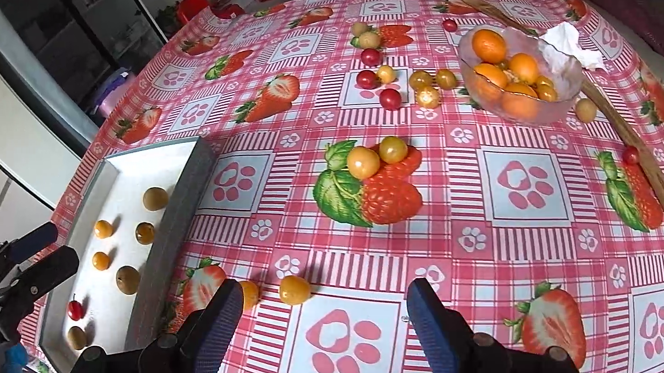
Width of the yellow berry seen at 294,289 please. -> 2.0 centimetres
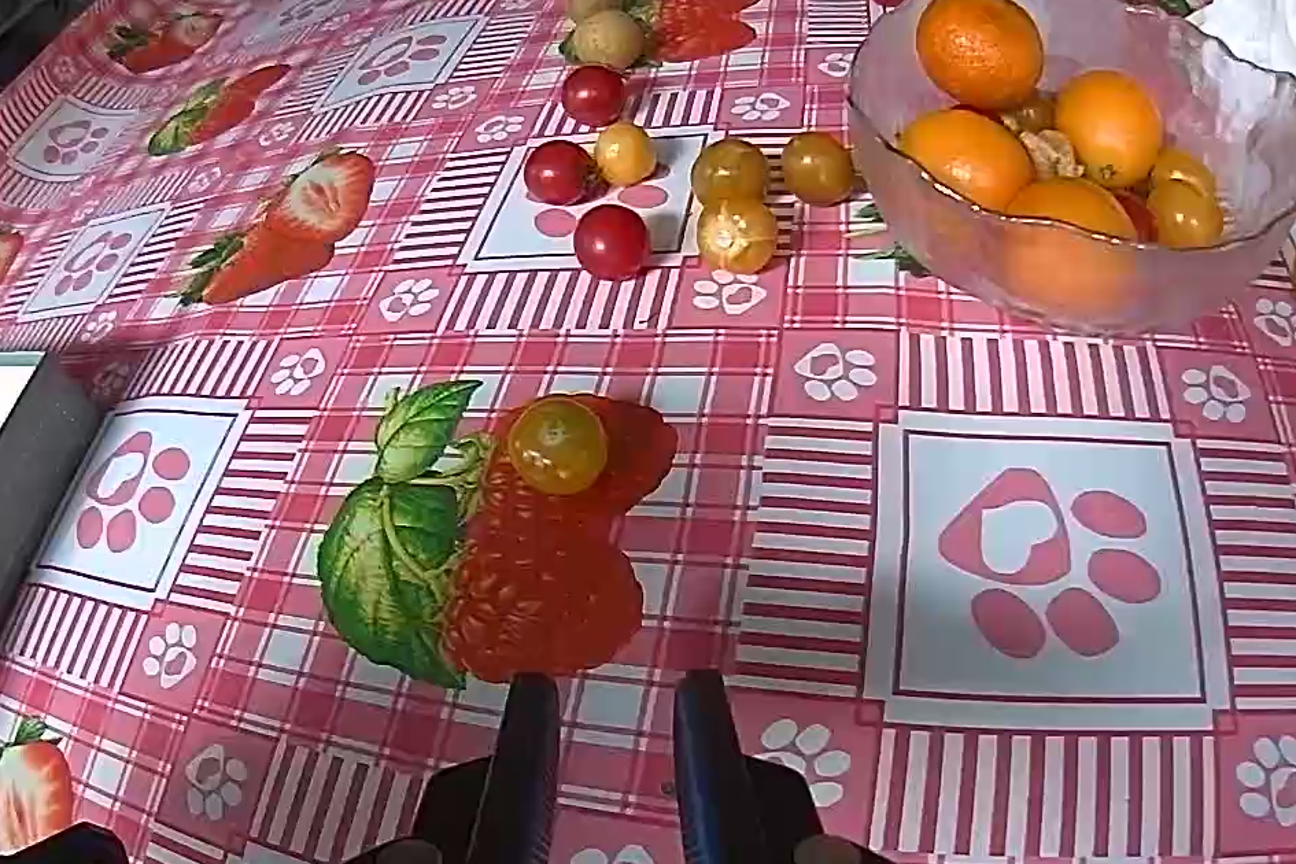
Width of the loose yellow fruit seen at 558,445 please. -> 2.3 centimetres
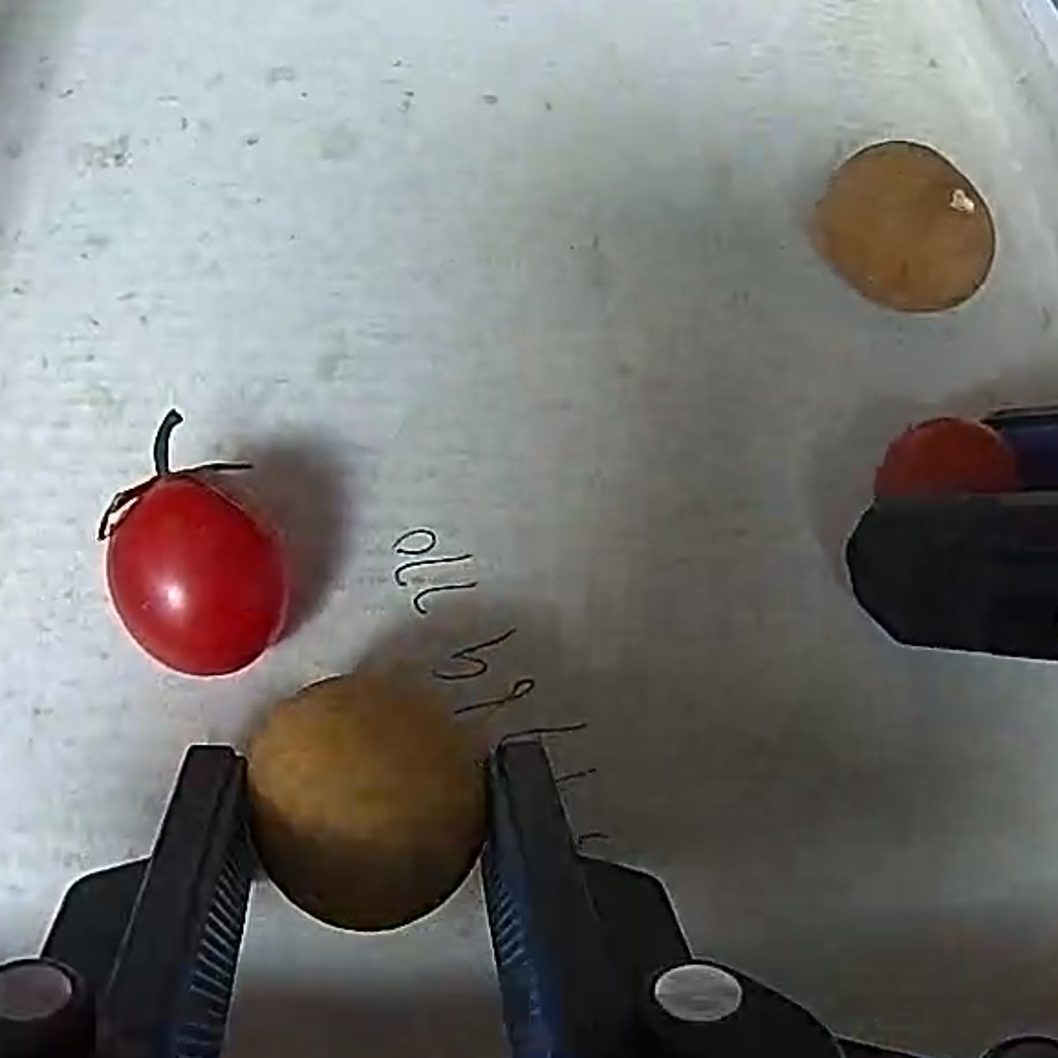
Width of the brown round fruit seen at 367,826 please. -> 2.4 centimetres
